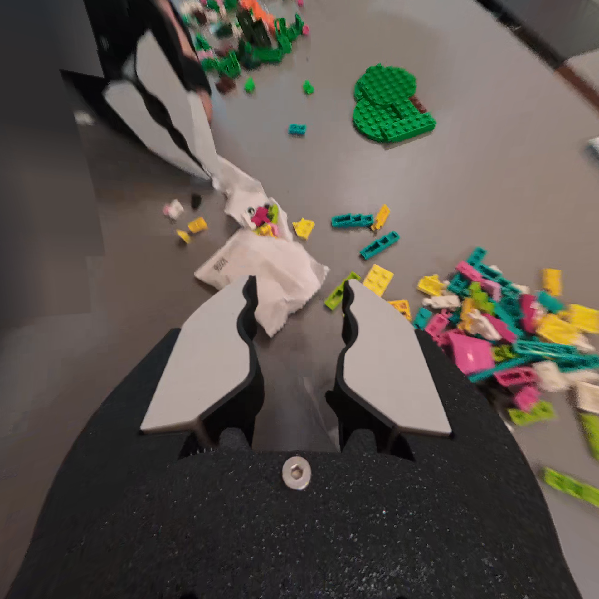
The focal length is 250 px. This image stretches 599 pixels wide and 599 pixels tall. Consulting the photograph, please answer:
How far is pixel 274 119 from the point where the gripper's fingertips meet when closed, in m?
0.202

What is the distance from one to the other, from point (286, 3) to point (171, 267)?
377 mm

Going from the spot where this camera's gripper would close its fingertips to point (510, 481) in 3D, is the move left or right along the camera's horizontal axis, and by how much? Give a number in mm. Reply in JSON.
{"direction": "right", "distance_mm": 43}

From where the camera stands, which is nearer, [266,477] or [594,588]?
[266,477]

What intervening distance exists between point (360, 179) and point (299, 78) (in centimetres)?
15.0

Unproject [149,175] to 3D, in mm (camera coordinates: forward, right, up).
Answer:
(235, -141, 116)

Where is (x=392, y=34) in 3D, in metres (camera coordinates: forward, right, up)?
(0.283, 0.105, 0.298)

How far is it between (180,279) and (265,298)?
75 millimetres

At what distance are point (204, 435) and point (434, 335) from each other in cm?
15.6

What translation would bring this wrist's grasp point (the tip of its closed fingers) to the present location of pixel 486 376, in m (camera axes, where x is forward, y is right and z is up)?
(0.013, 0.116, -0.058)

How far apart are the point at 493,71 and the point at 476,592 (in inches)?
15.25

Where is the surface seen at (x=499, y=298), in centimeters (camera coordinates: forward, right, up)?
(17.1, 13.6, 0.1)

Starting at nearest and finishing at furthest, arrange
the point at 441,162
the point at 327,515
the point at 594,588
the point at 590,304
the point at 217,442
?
1. the point at 327,515
2. the point at 217,442
3. the point at 594,588
4. the point at 590,304
5. the point at 441,162

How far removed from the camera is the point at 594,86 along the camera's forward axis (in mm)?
238

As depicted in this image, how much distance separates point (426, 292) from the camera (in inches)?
7.13

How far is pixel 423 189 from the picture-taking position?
0.213 meters

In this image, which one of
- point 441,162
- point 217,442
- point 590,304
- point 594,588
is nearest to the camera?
point 217,442

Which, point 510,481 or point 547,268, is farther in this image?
point 547,268

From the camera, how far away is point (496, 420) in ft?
0.207

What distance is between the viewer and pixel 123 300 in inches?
7.64

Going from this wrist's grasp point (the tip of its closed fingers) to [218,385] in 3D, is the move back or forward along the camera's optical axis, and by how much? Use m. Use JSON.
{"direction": "back", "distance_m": 0.073}

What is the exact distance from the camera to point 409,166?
8.73 inches

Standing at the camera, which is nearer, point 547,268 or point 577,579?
point 577,579

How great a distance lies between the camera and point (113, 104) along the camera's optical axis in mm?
197

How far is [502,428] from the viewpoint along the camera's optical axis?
0.201ft

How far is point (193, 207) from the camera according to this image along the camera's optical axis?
0.721ft

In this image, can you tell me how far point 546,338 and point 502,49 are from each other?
1.018 feet
